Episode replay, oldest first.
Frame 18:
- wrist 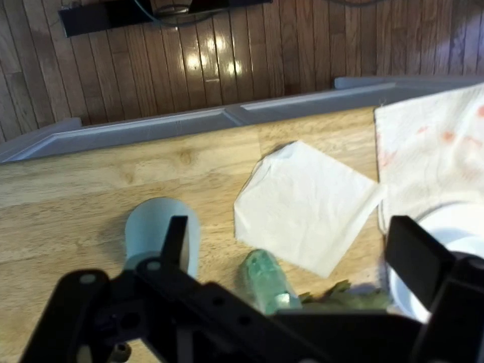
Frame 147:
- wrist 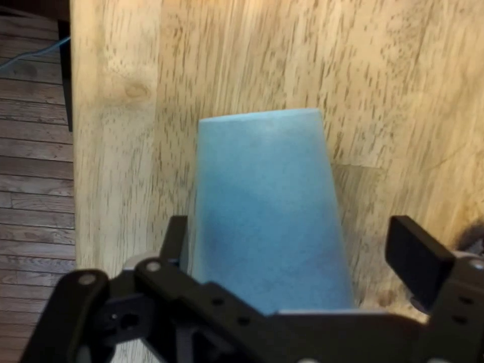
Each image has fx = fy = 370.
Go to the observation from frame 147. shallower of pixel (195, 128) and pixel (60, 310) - Pixel (60, 310).
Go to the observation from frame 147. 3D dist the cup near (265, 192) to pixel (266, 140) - 2.5 centimetres.
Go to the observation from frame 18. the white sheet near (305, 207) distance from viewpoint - 45.9 centimetres.
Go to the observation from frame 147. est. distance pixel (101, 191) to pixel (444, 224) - 20.2 centimetres.
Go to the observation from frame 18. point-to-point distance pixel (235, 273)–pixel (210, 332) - 39.3 centimetres.
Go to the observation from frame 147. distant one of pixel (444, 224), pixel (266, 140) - Pixel (444, 224).
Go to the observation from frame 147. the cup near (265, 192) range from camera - 17.6 centimetres.
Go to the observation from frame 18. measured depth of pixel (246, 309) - 8.8 centimetres.
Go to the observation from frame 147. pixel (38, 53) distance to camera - 99.9 centimetres.
